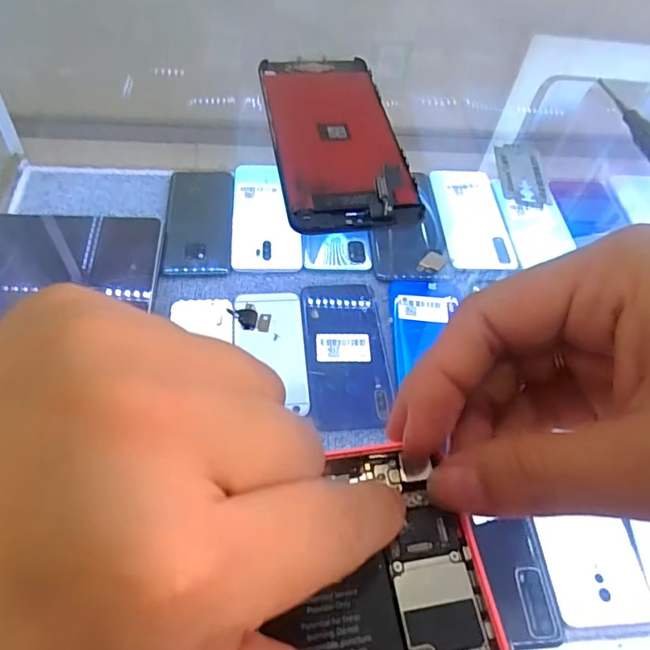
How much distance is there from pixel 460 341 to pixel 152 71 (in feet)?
3.862

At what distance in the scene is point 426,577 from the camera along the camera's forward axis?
5.12 inches

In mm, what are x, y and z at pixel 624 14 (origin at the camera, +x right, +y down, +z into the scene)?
(785, -815, 1362)

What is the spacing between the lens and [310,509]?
0.304ft

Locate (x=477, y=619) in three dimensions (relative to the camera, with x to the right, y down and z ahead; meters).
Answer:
(0.037, 0.071, 0.126)

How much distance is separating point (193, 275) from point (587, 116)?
1.444m

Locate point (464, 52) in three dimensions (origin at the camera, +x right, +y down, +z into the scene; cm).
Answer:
(37.5, -73.3, 139.9)

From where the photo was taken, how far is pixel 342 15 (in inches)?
51.07

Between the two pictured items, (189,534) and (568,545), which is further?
(568,545)

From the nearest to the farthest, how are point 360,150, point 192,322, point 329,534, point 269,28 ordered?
1. point 329,534
2. point 360,150
3. point 192,322
4. point 269,28

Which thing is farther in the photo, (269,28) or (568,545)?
(269,28)

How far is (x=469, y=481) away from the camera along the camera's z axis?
12.7 centimetres

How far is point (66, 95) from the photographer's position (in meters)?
0.960

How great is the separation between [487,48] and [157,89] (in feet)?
2.870

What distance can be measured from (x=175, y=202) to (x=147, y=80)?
2.205ft

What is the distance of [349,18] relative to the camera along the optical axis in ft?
4.290

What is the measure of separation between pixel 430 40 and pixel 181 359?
1525 millimetres

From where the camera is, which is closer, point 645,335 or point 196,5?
point 645,335

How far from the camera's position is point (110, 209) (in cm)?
57.1

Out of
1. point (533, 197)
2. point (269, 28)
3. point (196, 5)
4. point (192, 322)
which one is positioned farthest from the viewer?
point (269, 28)

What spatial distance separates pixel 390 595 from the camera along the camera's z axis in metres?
0.127

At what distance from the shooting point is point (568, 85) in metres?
1.476

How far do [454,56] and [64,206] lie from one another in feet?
3.961
